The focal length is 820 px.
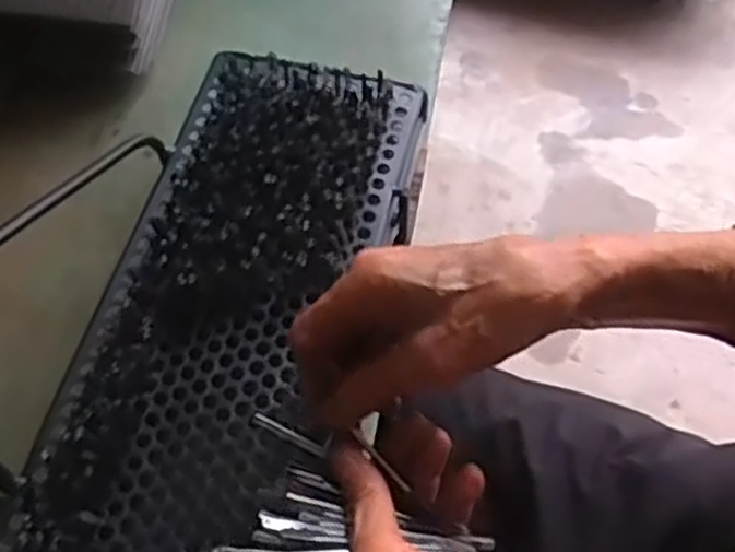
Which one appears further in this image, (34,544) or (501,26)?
(501,26)

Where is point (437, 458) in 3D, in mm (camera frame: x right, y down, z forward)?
(31, 81, 373)

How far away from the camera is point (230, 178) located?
47.0 cm

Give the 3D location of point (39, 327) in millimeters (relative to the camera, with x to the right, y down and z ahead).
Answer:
(-212, 34, 521)

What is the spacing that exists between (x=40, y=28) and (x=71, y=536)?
368 mm

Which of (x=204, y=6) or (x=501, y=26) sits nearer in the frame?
(x=204, y=6)

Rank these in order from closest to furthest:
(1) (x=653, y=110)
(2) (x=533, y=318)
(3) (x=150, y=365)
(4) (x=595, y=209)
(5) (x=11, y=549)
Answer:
1. (2) (x=533, y=318)
2. (5) (x=11, y=549)
3. (3) (x=150, y=365)
4. (4) (x=595, y=209)
5. (1) (x=653, y=110)

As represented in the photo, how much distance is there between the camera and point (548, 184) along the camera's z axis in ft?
4.323

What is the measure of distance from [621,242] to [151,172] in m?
0.341

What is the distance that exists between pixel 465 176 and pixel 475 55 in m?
0.268

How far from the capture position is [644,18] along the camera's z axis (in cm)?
149.6

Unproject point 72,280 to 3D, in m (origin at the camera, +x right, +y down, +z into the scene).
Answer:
(-0.197, 0.003, 0.538)

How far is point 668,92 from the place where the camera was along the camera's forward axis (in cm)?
141.5

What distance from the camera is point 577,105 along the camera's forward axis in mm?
1412

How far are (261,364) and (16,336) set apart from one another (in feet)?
0.597

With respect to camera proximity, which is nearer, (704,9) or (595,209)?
(595,209)

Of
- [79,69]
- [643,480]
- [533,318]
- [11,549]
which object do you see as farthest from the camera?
[79,69]

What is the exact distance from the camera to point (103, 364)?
421 millimetres

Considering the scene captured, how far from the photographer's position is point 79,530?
0.382 meters

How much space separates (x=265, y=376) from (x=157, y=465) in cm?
7.1

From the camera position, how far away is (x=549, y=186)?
131.4 cm

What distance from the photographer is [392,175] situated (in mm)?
494

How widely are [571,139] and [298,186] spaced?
1004 millimetres
